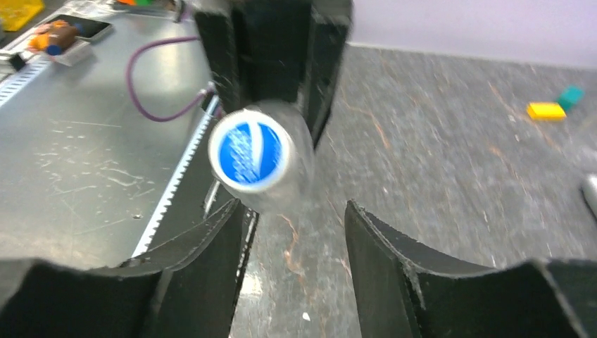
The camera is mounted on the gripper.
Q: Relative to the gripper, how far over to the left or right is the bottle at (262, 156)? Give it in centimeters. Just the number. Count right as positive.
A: -1.1
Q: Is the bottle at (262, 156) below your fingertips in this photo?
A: no
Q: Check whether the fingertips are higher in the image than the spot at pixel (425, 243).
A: yes
